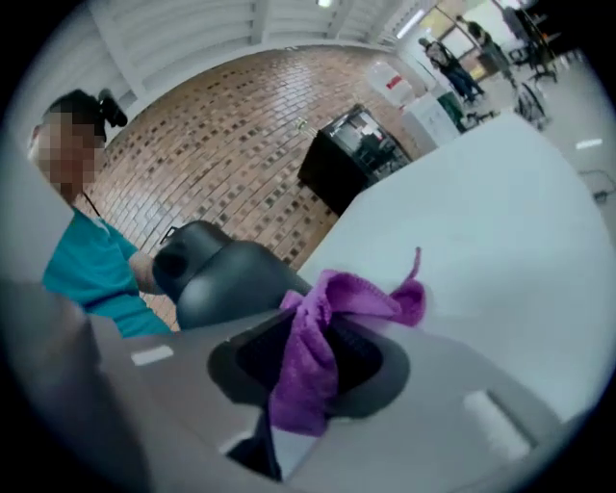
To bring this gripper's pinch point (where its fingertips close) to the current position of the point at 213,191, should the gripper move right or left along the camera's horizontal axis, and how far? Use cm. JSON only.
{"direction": "left", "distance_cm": 53.2}

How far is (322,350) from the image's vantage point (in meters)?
0.090

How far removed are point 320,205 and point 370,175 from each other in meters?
0.414

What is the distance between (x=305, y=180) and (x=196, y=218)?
652 millimetres

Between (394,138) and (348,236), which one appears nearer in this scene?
(348,236)

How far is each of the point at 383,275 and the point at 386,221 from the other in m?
0.144

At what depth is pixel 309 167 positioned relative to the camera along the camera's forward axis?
690 mm

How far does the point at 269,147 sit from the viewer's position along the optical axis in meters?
0.804

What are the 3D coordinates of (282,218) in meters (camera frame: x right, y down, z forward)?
(-0.157, -0.138, 0.814)

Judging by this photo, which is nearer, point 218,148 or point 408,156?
point 408,156

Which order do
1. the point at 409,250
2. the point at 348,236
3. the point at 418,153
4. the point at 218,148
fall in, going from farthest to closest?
1. the point at 418,153
2. the point at 218,148
3. the point at 348,236
4. the point at 409,250

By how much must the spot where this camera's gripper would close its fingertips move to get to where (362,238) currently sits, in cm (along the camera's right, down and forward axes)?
(12.9, -6.2, 22.1)

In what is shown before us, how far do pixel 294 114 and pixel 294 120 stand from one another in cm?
7.5

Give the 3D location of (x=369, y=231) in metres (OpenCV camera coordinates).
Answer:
(0.138, -0.025, 0.324)

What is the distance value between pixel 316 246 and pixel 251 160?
656 mm

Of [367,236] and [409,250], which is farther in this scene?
[367,236]

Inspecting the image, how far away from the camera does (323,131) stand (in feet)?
1.514

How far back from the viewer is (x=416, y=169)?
325 millimetres

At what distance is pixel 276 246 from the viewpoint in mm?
796

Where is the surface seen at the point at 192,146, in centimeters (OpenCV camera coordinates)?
(-72.1, -58.8, 65.2)

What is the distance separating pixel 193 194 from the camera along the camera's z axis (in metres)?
0.660

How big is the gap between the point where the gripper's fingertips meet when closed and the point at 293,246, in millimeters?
726

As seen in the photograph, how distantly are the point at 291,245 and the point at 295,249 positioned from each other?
36mm

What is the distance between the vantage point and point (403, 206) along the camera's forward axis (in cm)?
27.4

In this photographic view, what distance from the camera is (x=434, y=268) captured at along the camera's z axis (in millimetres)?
136

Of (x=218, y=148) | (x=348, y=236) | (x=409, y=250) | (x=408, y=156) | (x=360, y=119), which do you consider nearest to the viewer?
(x=409, y=250)
